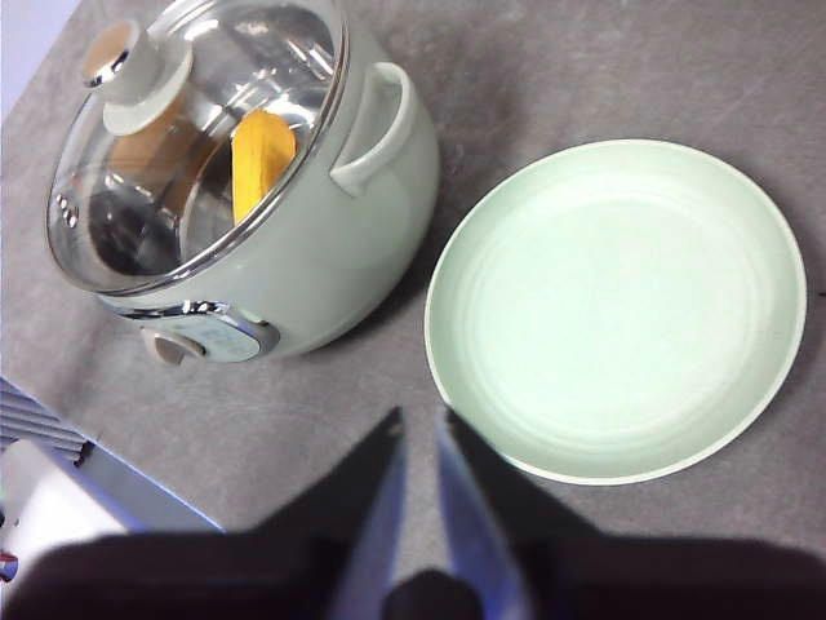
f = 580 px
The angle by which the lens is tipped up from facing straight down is 36 degrees.
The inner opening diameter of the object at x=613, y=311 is 18.8 centimeters.
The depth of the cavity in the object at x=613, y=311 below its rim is 2.1 centimeters.
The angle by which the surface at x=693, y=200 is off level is 34 degrees.
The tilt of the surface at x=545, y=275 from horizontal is 1 degree.
